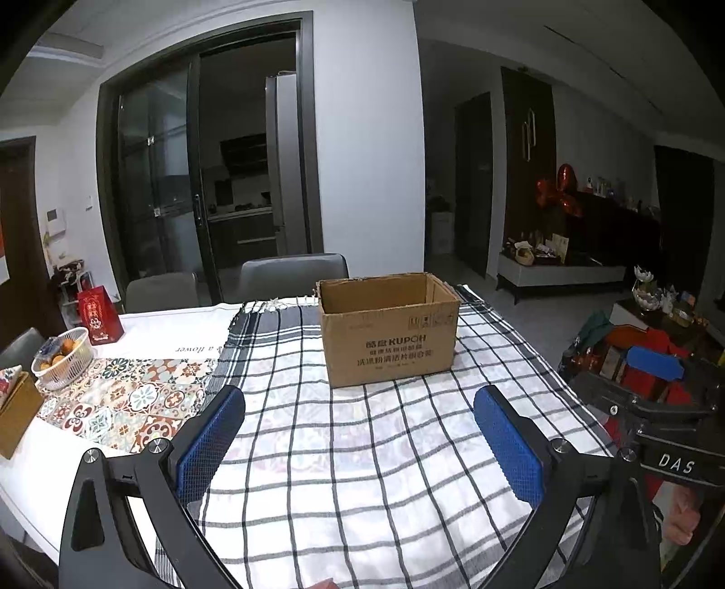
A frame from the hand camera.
Taking the spot at pixel 345,300 as the reference, how far behind it is the spot at pixel 564,127 in depth? Reply in plain English.

With the spot at pixel 345,300 set to zero depth, the spot at pixel 564,127 sits at 124 cm.

For this image, determine the depth of the spot at pixel 490,168. Reply in plain English.

From the look of it, the spot at pixel 490,168 is 228 cm from the camera.

Checking: how far is the spot at pixel 355,404 from my camera right now? Reply in plain English.

The spot at pixel 355,404 sits 44 cm from the camera.

depth check: the spot at pixel 268,502 vs the spot at pixel 424,152, which is farther
Reply in plain English.

Of the spot at pixel 268,502 and the spot at pixel 424,152, the more distant from the viewpoint is the spot at pixel 424,152.

How far away from the viewer does the spot at pixel 472,252 sit? Reply in plain English.

From the lens, the spot at pixel 472,252 is about 300 cm away.

